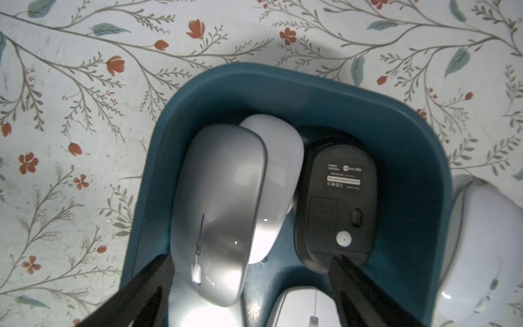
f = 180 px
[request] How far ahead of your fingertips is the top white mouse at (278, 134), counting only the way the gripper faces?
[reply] 6.3 cm
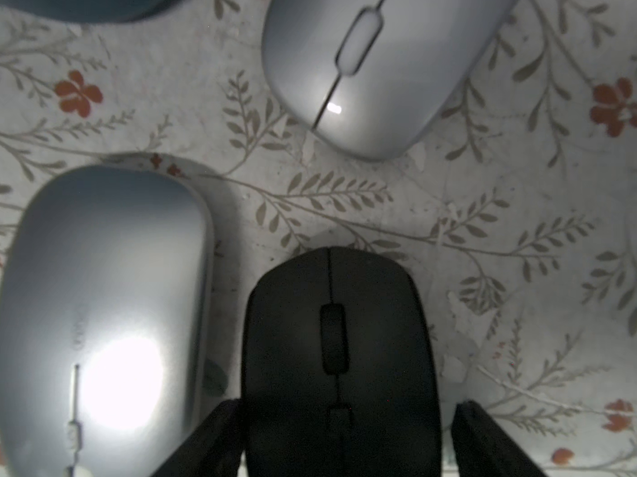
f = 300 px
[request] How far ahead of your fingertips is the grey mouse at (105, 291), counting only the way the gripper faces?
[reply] 0.8 cm
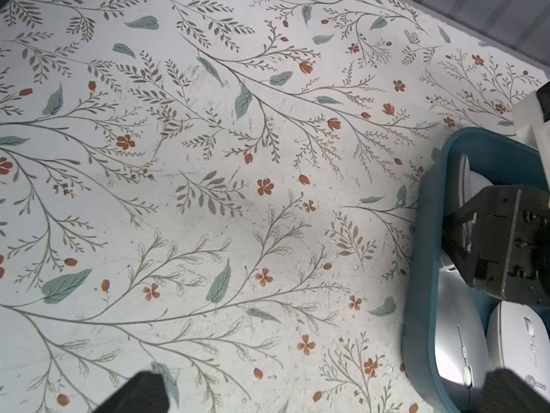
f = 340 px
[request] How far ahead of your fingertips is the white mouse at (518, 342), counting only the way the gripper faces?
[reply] 14.6 cm
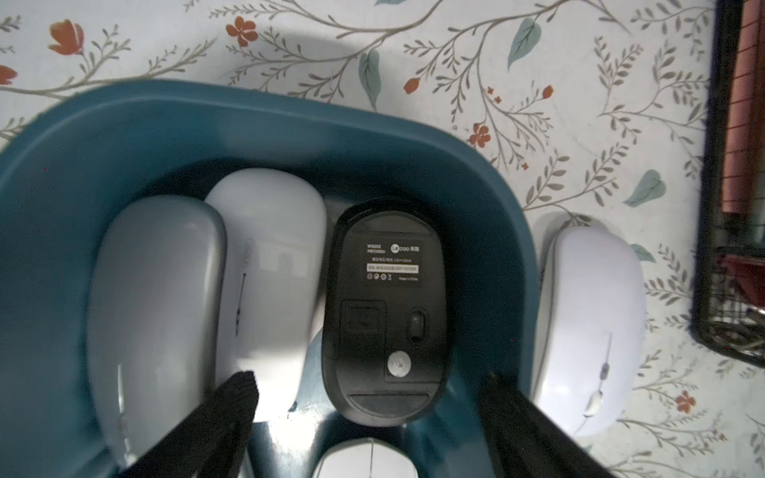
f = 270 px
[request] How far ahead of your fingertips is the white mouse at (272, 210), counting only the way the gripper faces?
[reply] 4.1 cm
